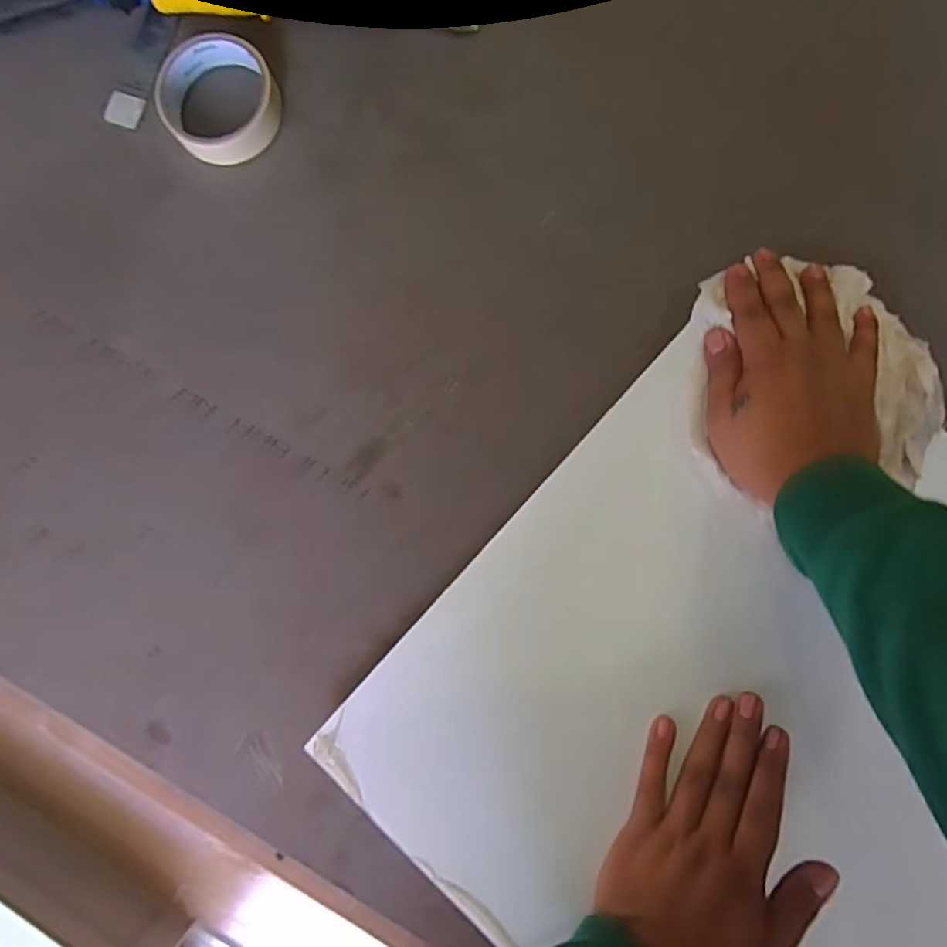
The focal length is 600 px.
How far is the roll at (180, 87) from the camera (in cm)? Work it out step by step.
Opposite edges: (217, 32), (217, 165)
Physical size ≈ 10.3 cm
Apparent size = 165 - 32 = 133 px
Distance from the camera = focal length × physical size / apparent size = 600 × 10.3 / 133 = 46.5 cm
